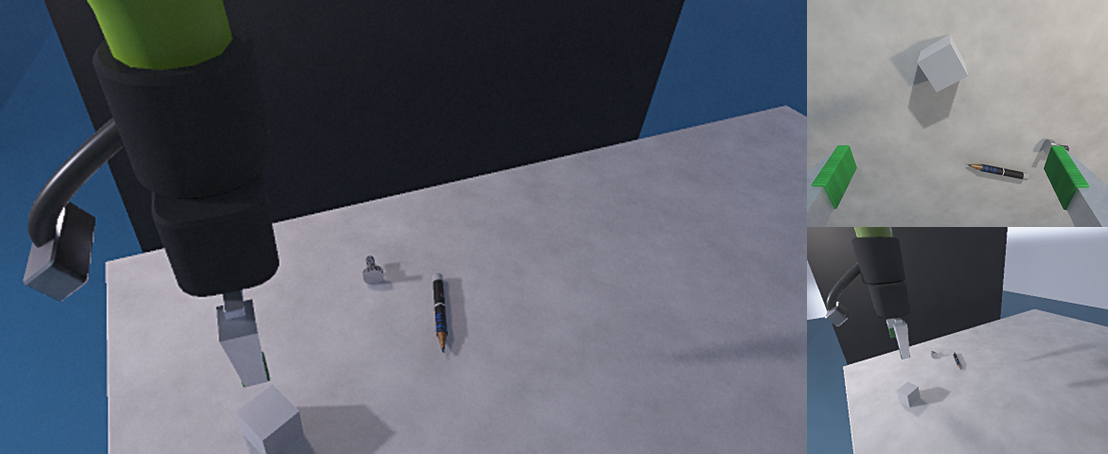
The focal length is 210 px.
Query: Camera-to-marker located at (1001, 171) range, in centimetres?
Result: 34.2
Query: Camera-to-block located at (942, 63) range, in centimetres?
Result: 20.6
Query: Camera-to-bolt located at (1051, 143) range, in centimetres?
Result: 30.4
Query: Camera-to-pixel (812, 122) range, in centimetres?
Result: 28.4
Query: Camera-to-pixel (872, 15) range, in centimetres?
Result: 21.2
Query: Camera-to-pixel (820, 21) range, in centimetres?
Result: 21.3
